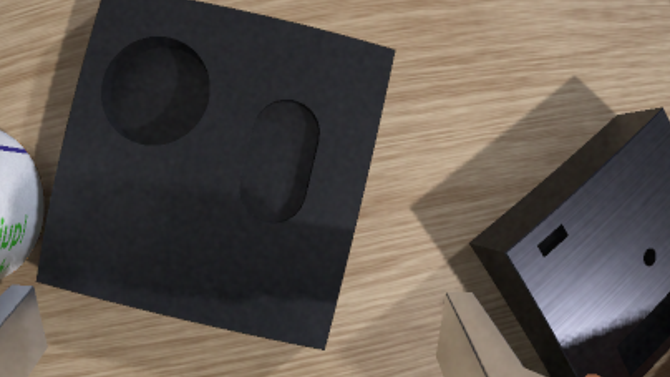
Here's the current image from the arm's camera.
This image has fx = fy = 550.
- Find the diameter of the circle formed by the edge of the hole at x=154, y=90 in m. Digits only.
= 0.033
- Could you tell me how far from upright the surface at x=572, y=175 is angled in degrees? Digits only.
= 0
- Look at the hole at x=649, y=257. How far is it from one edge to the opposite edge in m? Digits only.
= 0.006
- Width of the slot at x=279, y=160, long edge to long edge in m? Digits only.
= 0.020
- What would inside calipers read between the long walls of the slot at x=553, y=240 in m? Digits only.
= 0.005
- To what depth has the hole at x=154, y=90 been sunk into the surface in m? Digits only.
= 0.014
